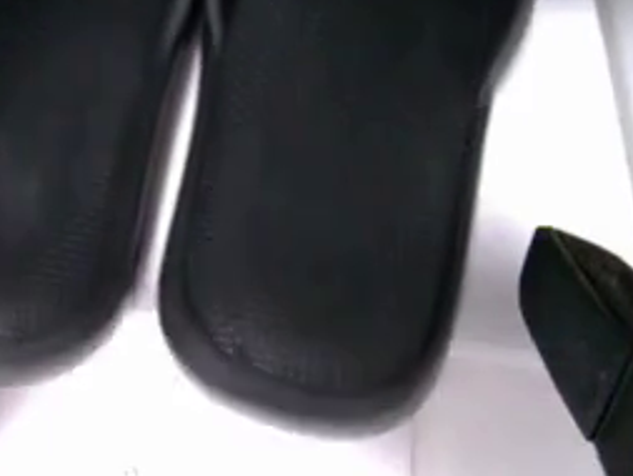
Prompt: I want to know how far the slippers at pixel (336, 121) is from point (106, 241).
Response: Best guess: 63 mm.

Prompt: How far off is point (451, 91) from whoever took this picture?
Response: Estimated at 213 mm.

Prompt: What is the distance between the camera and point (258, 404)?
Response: About 178 mm.

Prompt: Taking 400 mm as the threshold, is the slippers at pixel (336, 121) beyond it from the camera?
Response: no

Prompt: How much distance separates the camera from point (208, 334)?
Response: Close to 180 mm.

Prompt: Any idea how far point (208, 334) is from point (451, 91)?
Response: 87 mm or so.

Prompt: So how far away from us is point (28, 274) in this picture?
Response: Somewhere near 180 mm.

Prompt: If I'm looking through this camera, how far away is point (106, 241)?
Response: Its depth is about 187 mm.

